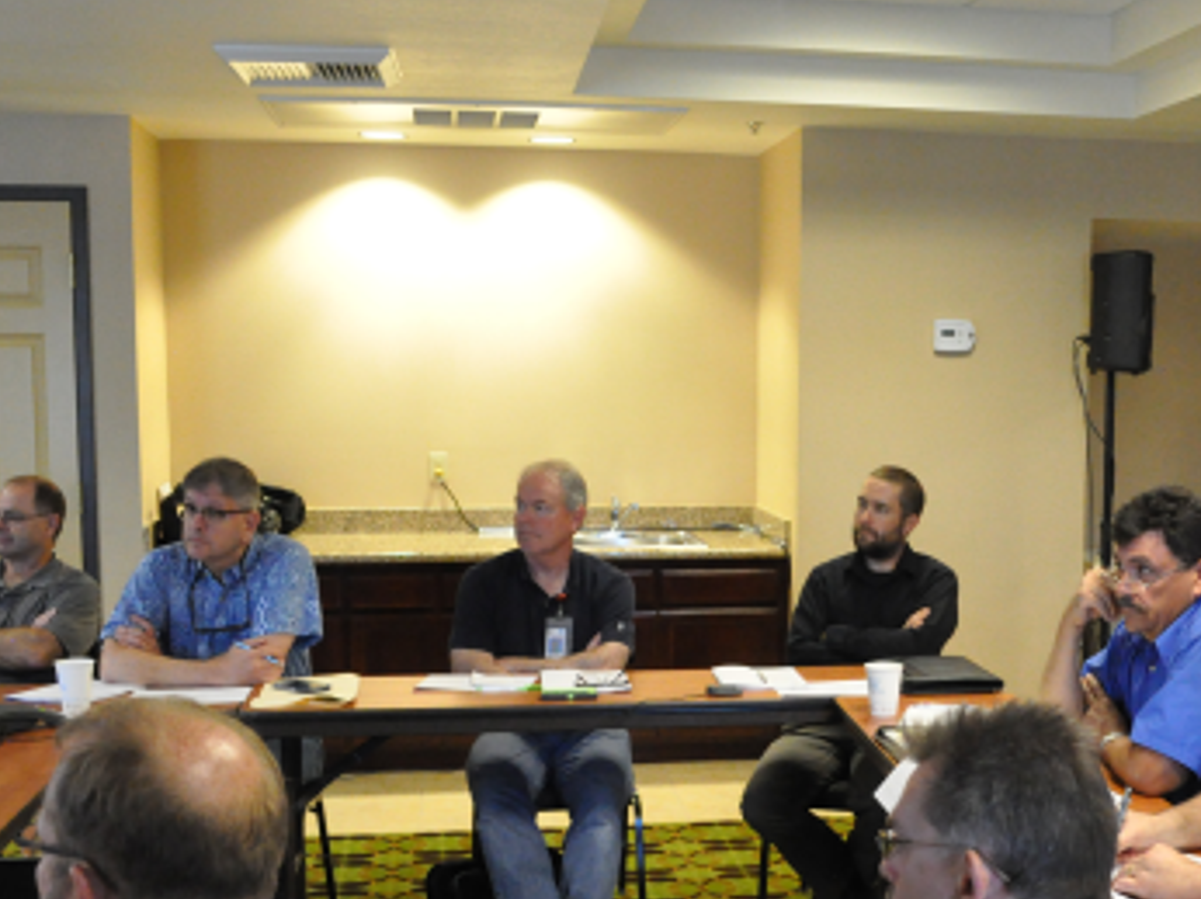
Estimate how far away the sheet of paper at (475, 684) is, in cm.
412.1
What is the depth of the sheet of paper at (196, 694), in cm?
394.5
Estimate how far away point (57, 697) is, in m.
3.93
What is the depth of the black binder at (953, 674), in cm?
419.9
